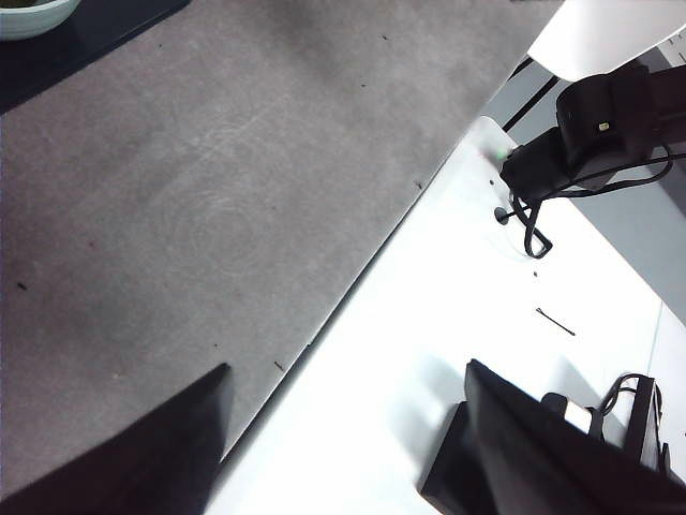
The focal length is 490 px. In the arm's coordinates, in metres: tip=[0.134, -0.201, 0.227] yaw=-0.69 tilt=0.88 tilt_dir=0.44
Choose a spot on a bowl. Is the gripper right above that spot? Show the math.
Bowl: pixel (19, 21)
Going straight down, the gripper lands at: (194, 434)
Gap right in the picture ≈ -0.141 m
Gap up in the picture ≈ 0.232 m
Picture right, in the arm's axes = (cos(yaw), sin(yaw)) = (cos(-0.69), sin(-0.69)) = (0.771, -0.637)
Picture up, in the arm's axes = (-sin(yaw), cos(yaw)) = (0.637, 0.771)
Move = gap right × picture right + gap up × picture up = -0.141 × (0.771, -0.637) + 0.232 × (0.637, 0.771) = (0.039, 0.269) m
New position = tip + move = (0.134, -0.201) + (0.039, 0.269) = (0.173, 0.068) m
Length of the move = √(0.039² + 0.269²) = 0.272 m
Lined up (within 0.02 m)? 0.272 ≥ 0.02, so no
